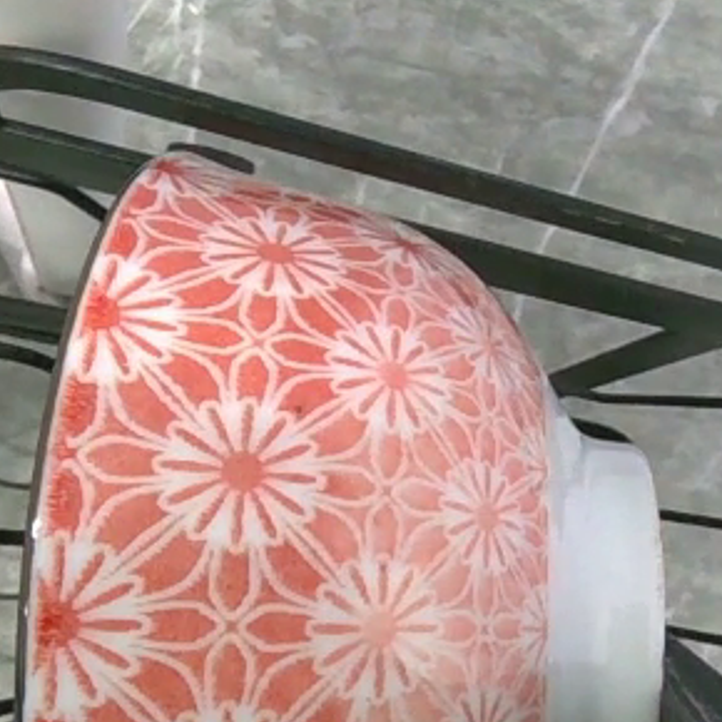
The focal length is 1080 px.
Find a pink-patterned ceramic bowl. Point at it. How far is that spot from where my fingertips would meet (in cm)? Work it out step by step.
Where the fingertips would meet: pixel (413, 646), depth ≈ 14.9 cm
Pink-patterned ceramic bowl: pixel (344, 653), depth ≈ 9.5 cm
Ahead = object depth - fingertip depth = 9.5 - 14.9 = -5.4 cm
Right of the fingertips ≈ -0.4 cm
Down from the fingertips ≈ -0.6 cm
Distance = √(ahead² + right² + down²) = √((-5.4)² + (-0.4)² + (-0.6)²) = 5.4 cm
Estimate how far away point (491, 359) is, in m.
0.113
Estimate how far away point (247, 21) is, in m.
0.397
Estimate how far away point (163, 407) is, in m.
0.094
